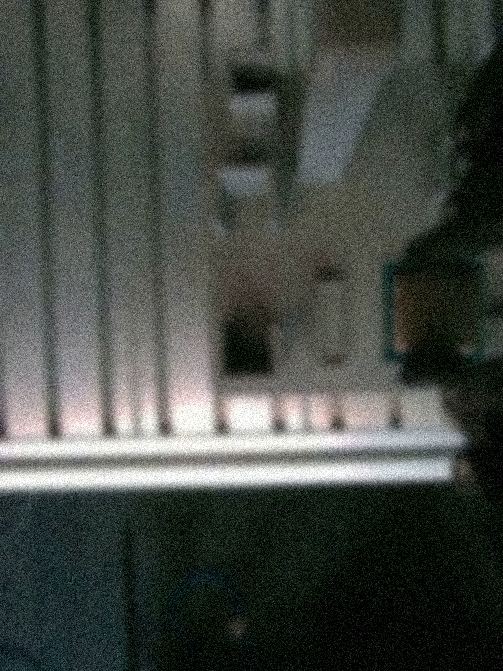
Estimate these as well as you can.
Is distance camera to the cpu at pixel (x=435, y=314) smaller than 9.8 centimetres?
no

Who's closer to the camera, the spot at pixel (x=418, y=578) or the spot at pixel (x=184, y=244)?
The nearer one is the spot at pixel (x=184, y=244).

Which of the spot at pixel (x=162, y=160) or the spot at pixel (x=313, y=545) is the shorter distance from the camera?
The nearer one is the spot at pixel (x=162, y=160).

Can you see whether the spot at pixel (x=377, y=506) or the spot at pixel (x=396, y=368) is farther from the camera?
The spot at pixel (x=377, y=506) is farther.

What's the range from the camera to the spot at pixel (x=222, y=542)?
I'd estimate 114.5 centimetres.

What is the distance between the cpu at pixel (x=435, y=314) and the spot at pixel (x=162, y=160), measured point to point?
Approximately 22.0 centimetres.

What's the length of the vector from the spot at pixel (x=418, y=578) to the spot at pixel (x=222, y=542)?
~54.4 centimetres

